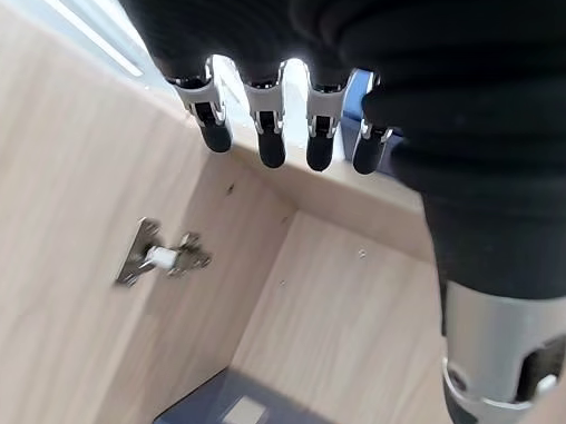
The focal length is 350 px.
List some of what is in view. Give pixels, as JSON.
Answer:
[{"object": "door hinge", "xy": [163, 257]}]

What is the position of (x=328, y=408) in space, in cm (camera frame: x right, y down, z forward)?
(7.0, 30.5, 51.2)

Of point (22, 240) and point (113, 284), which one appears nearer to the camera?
point (22, 240)

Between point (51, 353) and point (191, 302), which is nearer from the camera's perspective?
point (51, 353)

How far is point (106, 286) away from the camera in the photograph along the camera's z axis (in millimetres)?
234

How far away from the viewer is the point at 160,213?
0.840 feet

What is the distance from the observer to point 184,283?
12.46 inches

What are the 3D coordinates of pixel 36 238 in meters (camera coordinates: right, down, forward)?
(-0.130, 0.015, 0.189)

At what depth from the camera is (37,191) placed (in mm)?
183

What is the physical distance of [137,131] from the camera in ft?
0.718

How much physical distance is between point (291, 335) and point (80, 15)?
18.42 inches

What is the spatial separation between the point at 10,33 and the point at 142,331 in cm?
21.4

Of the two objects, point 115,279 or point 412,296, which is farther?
point 412,296

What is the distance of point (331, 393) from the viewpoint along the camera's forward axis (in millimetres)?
516

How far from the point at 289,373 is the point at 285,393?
1.21 inches

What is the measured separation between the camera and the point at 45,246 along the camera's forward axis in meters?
0.194

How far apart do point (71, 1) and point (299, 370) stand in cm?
50.8

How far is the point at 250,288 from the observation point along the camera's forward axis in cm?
46.7
